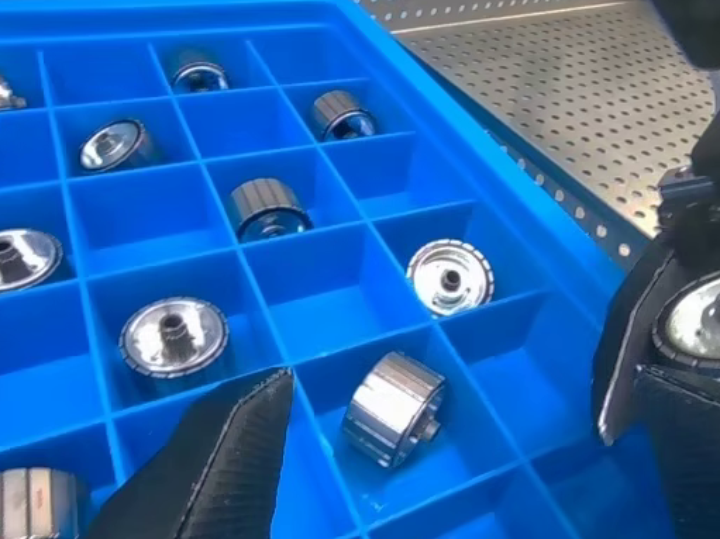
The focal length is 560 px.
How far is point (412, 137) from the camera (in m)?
0.27
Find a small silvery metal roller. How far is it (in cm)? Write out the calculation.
Position in the image: (265, 207)
Edge pixels: (230, 215), (297, 201)
Apparent size = sqrt((297 - 230)**2 + (215 - 201)**2) = 68 px
Actual size ~ 2.7 cm
Distance from the camera = focal length * actual size / apparent size = 560 * 2.7 / 68 = 22.2 cm
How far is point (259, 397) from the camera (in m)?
0.09
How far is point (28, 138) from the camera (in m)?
0.24
